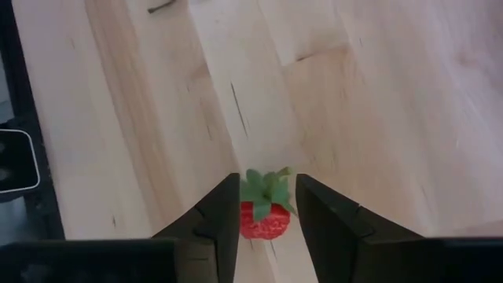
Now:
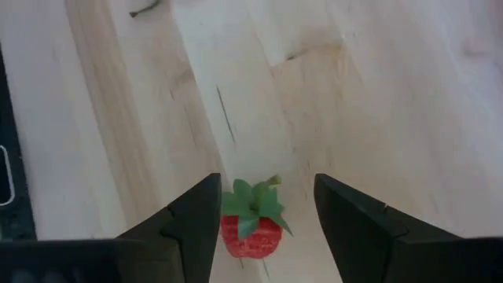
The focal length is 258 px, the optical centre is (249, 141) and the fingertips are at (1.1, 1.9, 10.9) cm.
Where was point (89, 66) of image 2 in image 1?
[108, 59]
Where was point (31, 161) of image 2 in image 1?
[54, 151]
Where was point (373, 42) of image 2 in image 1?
[377, 48]
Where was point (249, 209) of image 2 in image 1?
[262, 196]
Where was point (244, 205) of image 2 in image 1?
[258, 192]
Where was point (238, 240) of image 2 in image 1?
[253, 223]
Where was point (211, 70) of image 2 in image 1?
[225, 66]
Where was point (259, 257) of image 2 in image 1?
[269, 238]
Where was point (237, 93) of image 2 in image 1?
[250, 89]
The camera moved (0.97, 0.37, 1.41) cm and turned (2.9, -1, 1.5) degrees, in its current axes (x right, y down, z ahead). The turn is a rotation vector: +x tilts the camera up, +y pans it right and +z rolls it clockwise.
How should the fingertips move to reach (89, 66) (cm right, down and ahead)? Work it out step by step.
Same point in image 1: (108, 59)
Lens distortion: small
Without the rotation = (108, 59) rotated by (-2.9, 1, -1.5) degrees = (114, 77)
Parallax in x = 114 - 89 = 25 px
Pixels from centre = 114 - 249 = -135 px
Depth = (focal length * move right - pixels from centre * move ahead) / parallax = (258 * 0.97 - (-135) * 1.41) / 25 = (250.26 - (-190.35)) / 25 = 440.61 / 25 = 17.6 cm
Right of the camera ~ -11.1 cm
Down from the camera ~ -5.2 cm
Offset = (right, down, depth) - fingertips = (-11.1, -5.2, 17.6) - (1.1, 1.9, 10.9) = (-12.2, -7.1, 6.7) cm
Between the fingers? no
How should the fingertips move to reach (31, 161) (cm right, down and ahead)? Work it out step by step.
Same point in image 1: (54, 151)
Lens distortion: small
Without the rotation = (54, 151) rotated by (-2.9, 1, -1.5) degrees = (61, 169)
Parallax in x = 61 - 31 = 30 px
Pixels from centre = 61 - 249 = -188 px
Depth = (focal length * move right - pixels from centre * move ahead) / parallax = (258 * 0.97 - (-188) * 1.41) / 30 = (250.26 - (-265.08)) / 30 = 515.34 / 30 = 17.2 cm
Right of the camera ~ -14.8 cm
Down from the camera ~ 1.4 cm
Offset = (right, down, depth) - fingertips = (-14.8, 1.4, 17.2) - (1.1, 1.9, 10.9) = (-15.9, -0.5, 6.3) cm
Between the fingers? no
